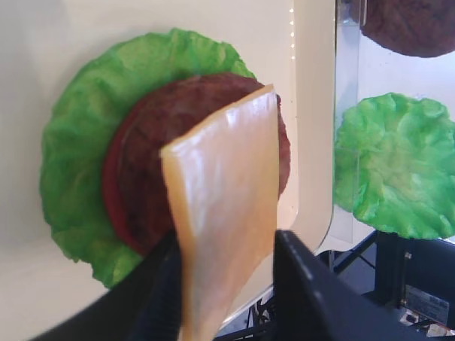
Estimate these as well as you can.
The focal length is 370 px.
(1) how much left or right till im lined up with the patty at (171, 110)
(Unit: centimetres) Return JSON. Positive means right.
Solution: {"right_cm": -2.3}
(2) Fingertips to the cheese at (221, 168): how far? (Unit: centimetres) Return JSON.
Solution: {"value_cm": 2.7}
(3) From the hand camera, give the patty at (171, 110)'s vertical offset from the gripper centerline. (Unit: centimetres) Return JSON. Use signs: + is up.
Solution: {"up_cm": 3.7}
(4) After a 2 centimetres push forward along its pointing axis, is the end effector still shy of the patty at (171, 110)? Return JSON.
Solution: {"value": true}
